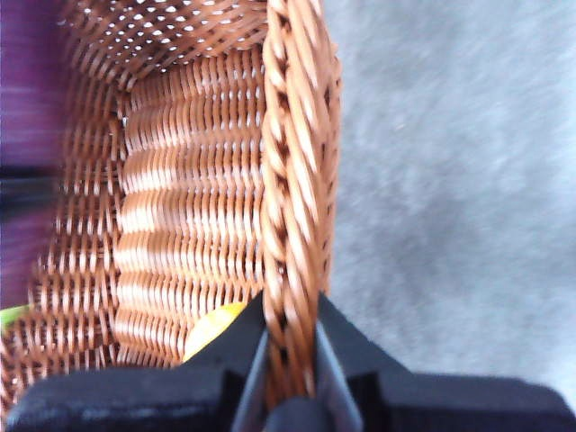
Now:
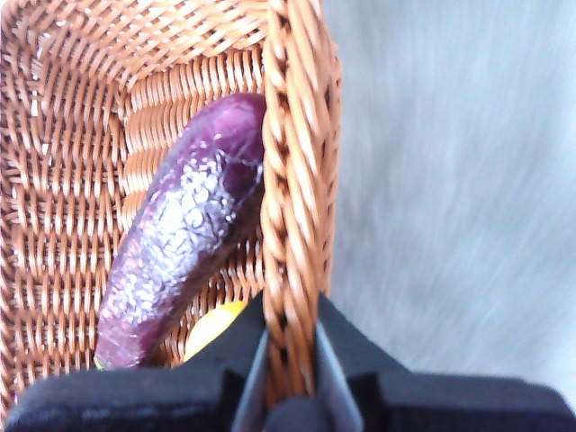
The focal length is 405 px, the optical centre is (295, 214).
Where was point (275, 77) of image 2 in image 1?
moved
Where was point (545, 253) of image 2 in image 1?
out of view
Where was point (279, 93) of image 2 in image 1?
moved
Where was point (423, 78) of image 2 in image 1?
[460, 31]
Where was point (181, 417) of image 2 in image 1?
on the gripper
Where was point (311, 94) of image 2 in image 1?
moved
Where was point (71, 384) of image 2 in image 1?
on the gripper
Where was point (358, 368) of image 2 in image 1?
on the gripper
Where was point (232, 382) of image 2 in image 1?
on the gripper
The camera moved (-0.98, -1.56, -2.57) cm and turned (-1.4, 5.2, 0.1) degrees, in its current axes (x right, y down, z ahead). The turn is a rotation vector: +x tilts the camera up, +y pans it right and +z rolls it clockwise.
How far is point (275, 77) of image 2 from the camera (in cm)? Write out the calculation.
Match in image 1: it moved, so can't triangulate
Depth by eye ≈ 10.3 cm
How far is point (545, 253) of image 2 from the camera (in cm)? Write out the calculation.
Match in image 1: out of view, so can't triangulate
Depth by eye ≈ 17.4 cm
